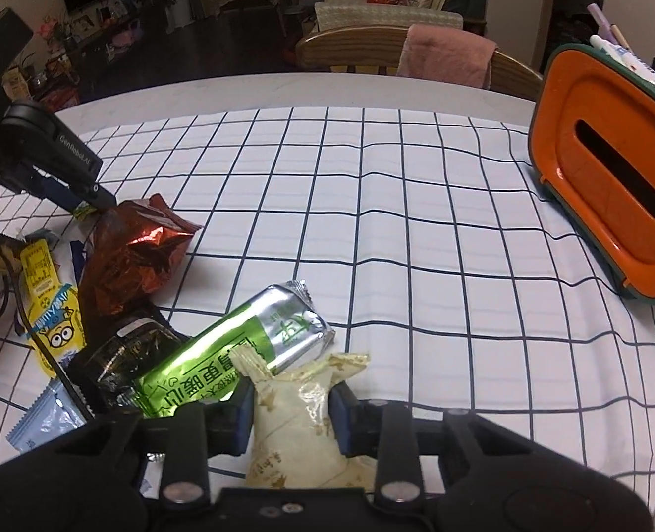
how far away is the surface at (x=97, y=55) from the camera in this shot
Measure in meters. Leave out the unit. 2.358
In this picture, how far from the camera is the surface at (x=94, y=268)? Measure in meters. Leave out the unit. 0.187
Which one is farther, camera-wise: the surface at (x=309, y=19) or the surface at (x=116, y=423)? surface at (x=309, y=19)
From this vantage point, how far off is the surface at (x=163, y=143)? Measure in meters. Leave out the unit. 0.356
